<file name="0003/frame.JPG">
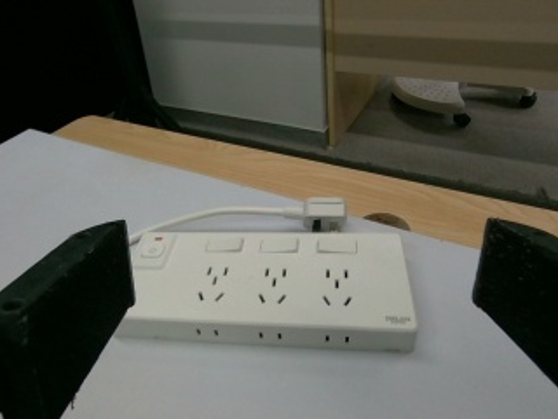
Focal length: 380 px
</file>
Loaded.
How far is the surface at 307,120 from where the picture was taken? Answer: Around 160.7 cm.
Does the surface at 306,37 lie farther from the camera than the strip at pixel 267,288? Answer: Yes.
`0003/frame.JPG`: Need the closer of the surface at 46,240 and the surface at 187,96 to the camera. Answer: The surface at 46,240.
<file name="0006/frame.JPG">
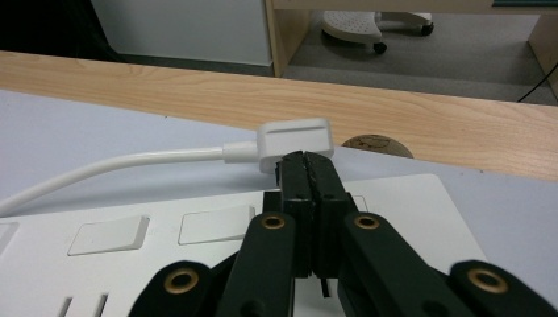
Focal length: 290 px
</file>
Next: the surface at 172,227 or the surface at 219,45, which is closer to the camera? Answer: The surface at 172,227.
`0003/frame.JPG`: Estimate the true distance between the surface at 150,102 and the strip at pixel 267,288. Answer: Around 144.8 cm.
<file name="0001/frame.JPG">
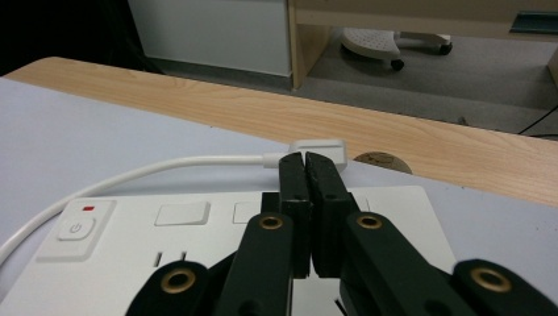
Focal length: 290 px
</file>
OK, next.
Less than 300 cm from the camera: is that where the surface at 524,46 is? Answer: Yes.
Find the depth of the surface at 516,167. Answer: Around 22.6 cm.
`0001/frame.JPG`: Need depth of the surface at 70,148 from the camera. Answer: Around 25.6 cm.
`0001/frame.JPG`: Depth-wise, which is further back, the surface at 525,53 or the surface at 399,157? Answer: The surface at 525,53.
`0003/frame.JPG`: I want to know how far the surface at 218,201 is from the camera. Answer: Around 39.1 cm.
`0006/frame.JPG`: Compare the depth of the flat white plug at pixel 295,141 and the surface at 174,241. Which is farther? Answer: The flat white plug at pixel 295,141.
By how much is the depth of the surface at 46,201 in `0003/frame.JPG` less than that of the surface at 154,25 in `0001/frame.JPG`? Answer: 110.3 cm.
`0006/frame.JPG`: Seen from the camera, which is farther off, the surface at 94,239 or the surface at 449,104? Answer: The surface at 449,104.
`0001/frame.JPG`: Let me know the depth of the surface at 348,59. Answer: Around 169.5 cm.
